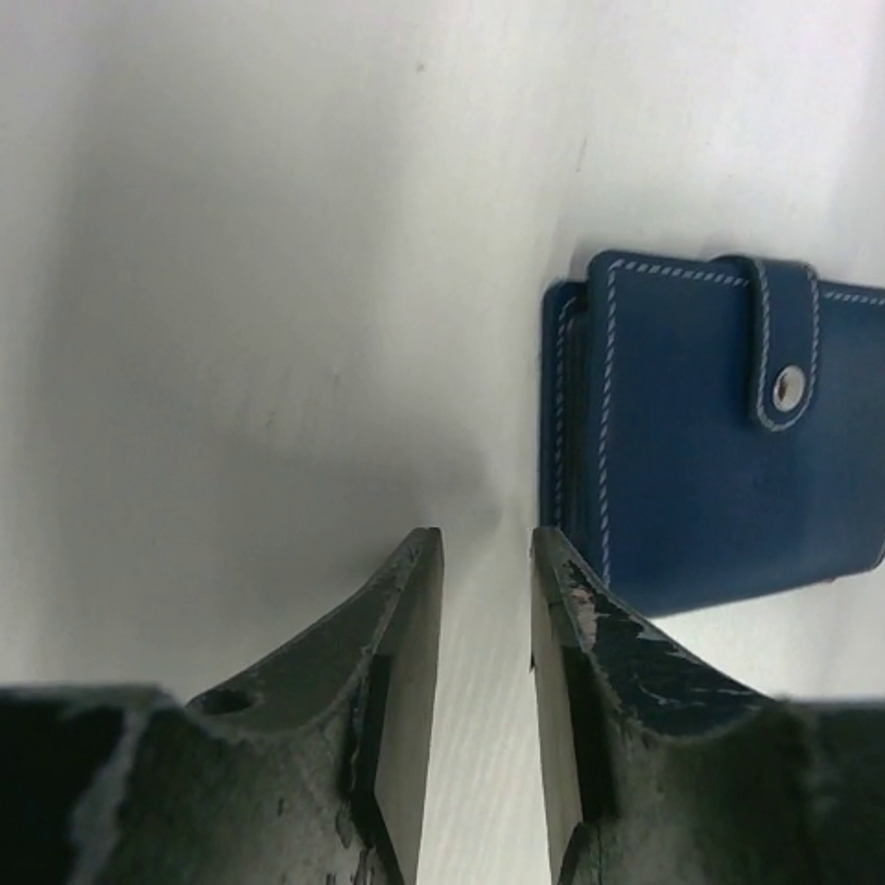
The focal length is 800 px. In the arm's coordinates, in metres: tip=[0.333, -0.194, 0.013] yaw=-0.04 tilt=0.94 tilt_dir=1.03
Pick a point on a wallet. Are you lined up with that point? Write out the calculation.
Wallet: at (731, 369)
Where the gripper would land if it went straight down: (456, 535)
Offset right in the picture ≈ 0.060 m
Offset up in the picture ≈ 0.032 m
Picture right, in the arm's axes = (cos(yaw), sin(yaw)) = (cos(-0.04), sin(-0.04)) = (0.999, -0.040)
Picture up, in the arm's axes = (-sin(yaw), cos(yaw)) = (0.040, 0.999)
Move = offset right × picture right + offset up × picture up = 0.060 × (0.999, -0.040) + 0.032 × (0.040, 0.999) = (0.061, 0.030) m
Goal = tip + move = (0.333, -0.194) + (0.061, 0.030) = (0.394, -0.164) m
Distance to move = √(0.061² + 0.030²) = 0.068 m
Lined up (within 0.02 m)? 0.068 ≥ 0.02, so no
